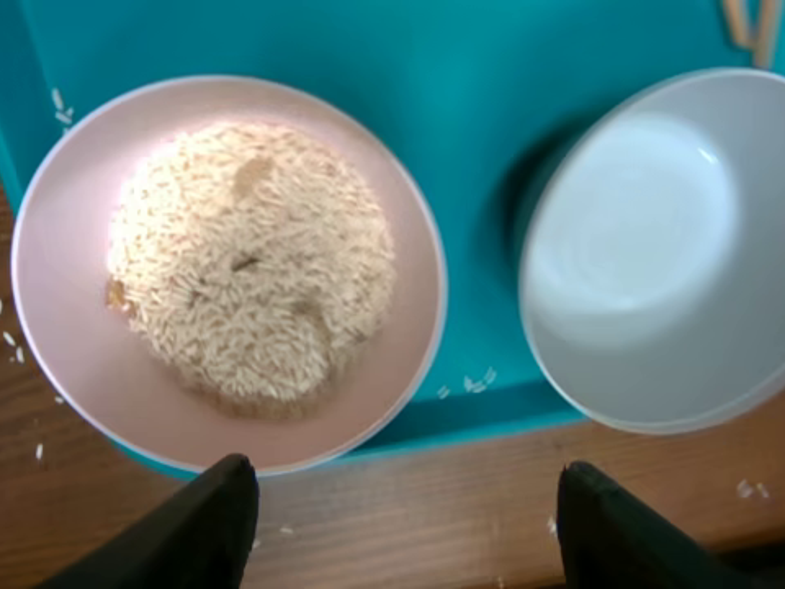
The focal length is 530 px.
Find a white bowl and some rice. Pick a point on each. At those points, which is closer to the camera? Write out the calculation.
White bowl: at (700, 231), depth ≈ 21.9 cm
Rice: at (251, 254), depth ≈ 18.9 cm
Comparison: 18.9 < 21.9
Closer to the camera: rice
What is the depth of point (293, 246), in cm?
19.1
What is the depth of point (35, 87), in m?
0.170
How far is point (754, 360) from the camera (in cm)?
20.0
